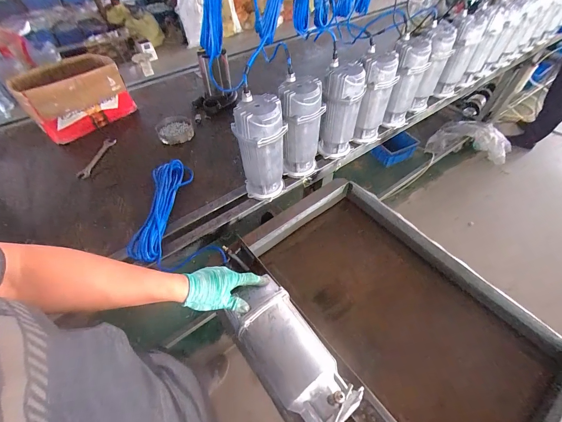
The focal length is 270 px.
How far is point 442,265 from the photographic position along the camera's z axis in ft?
2.608

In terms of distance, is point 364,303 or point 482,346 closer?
point 482,346

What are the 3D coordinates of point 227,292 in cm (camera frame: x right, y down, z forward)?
(-10.4, 15.8, 51.6)

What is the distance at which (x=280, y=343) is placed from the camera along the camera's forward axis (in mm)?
500

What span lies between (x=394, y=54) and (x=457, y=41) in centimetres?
43.5

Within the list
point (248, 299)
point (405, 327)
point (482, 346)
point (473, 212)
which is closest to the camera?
point (248, 299)

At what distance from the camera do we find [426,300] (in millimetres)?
847

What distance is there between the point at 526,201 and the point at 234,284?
2380mm

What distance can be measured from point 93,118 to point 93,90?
115 mm

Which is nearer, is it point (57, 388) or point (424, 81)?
point (57, 388)

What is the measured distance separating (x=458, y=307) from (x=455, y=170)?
5.818ft

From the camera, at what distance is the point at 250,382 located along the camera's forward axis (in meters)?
1.293

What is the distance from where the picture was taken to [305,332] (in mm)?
517

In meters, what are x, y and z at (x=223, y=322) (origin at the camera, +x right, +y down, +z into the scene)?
(-0.304, 0.587, 1.407)

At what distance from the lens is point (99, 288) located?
415mm

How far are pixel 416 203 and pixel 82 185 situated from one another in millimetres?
2040

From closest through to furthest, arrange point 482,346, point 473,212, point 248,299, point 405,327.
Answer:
1. point 248,299
2. point 482,346
3. point 405,327
4. point 473,212

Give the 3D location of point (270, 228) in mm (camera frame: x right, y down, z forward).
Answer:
(-32, 54, 813)

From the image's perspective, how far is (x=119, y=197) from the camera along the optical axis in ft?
4.049

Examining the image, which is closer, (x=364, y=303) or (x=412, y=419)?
(x=412, y=419)

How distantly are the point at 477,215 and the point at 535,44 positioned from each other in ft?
3.562

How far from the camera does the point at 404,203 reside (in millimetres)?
1941

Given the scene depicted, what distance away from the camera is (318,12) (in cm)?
94.9
